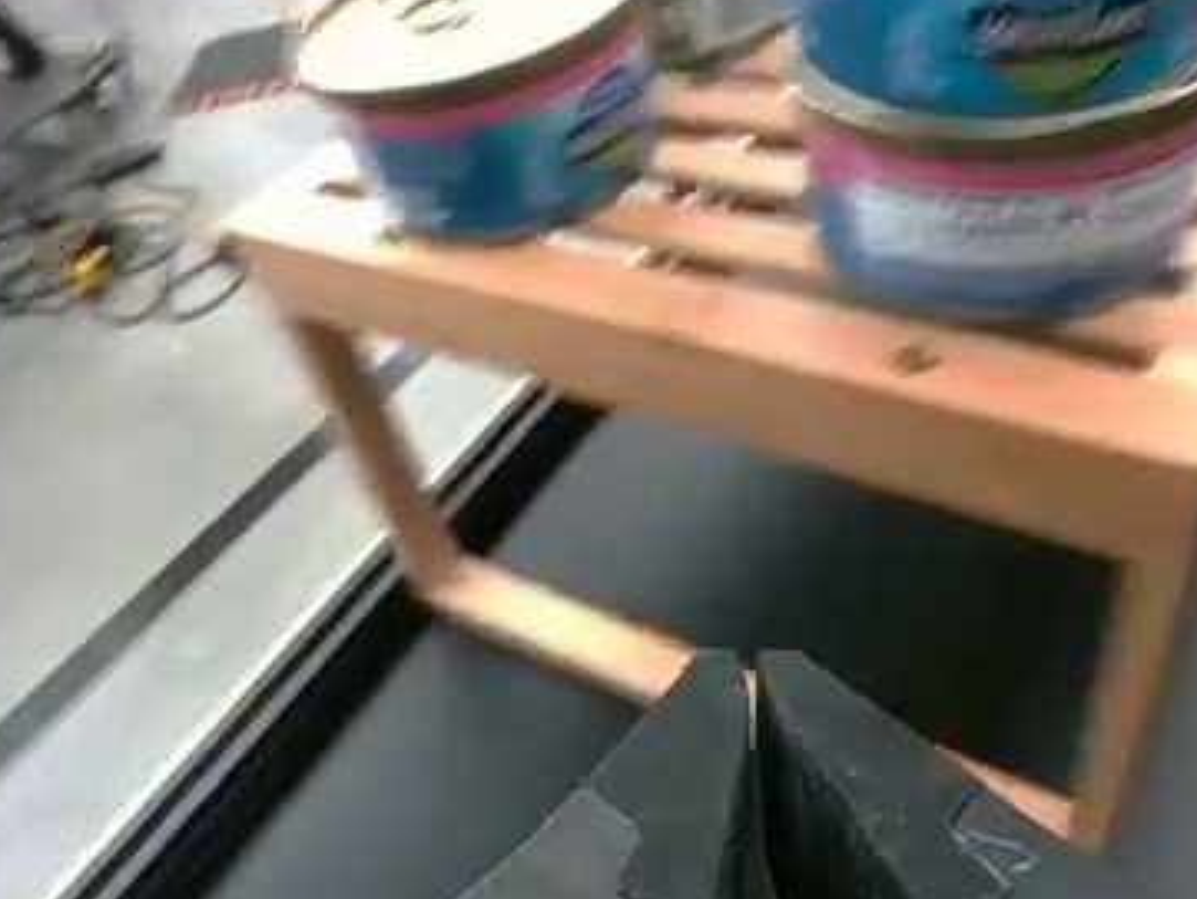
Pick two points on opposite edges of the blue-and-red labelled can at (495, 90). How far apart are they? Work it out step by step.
Physical span ≈ 7.2 cm
Edge pixels: (343, 116), (650, 65)
Apparent span = √((650 - 343)² + (116 - 65)²) = 311 px
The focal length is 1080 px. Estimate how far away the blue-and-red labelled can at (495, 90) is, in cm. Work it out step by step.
Depth = focal length × physical span / apparent span = 1080 × 7.2 / 311 = 25.0 cm
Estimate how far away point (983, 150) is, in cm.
17.8
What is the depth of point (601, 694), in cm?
37.1
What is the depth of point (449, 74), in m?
0.229
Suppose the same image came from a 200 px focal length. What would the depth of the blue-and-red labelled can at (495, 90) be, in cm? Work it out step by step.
Depth = focal length × physical span / apparent span = 200 × 7.2 / 311 = 4.6 cm
